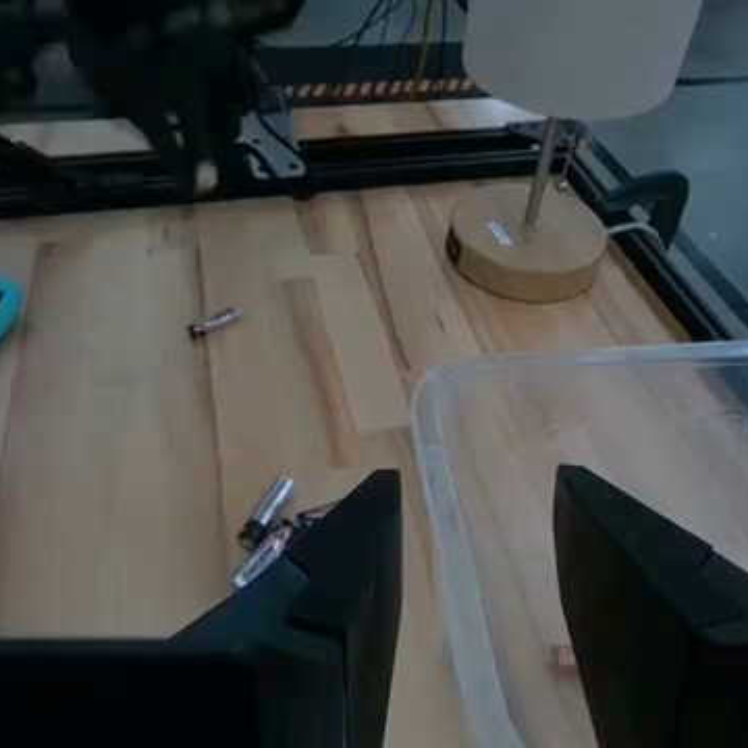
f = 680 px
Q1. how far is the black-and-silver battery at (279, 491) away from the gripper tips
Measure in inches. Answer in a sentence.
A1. Measured at the fingertips, my distance to the black-and-silver battery at (279, 491) is 12.9 inches.

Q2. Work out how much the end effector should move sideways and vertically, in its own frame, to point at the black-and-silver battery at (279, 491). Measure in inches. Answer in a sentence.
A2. The alignment correction needed for the black-and-silver battery at (279, 491) in the gripper's frame is 3.4 inches to the left and 6.2 inches down.

